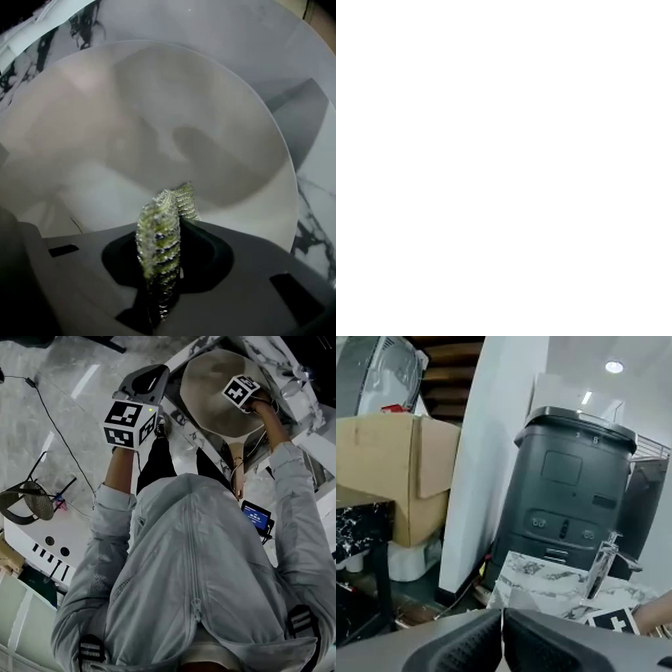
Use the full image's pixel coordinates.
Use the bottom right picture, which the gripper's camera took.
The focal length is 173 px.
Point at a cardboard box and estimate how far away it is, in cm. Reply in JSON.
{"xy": [393, 469], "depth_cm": 51.6}
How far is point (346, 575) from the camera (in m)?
0.827
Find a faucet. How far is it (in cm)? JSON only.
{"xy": [605, 566], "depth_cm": 36.7}
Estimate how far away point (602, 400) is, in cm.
359.0
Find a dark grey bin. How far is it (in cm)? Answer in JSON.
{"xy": [577, 504], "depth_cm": 72.4}
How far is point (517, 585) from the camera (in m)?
0.399
